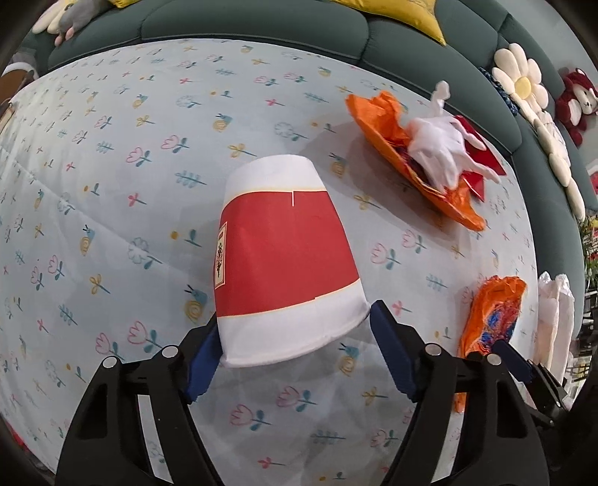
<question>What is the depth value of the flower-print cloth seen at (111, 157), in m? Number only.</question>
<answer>0.128</answer>
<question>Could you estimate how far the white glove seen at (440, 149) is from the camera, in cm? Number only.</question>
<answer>12.9</answer>
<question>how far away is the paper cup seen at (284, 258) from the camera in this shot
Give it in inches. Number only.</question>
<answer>3.5</answer>
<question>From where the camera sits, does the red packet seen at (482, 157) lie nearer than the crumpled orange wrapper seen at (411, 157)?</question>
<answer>no</answer>
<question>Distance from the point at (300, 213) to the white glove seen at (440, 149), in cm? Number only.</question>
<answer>11.7</answer>
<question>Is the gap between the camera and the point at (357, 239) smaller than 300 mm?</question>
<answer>yes</answer>
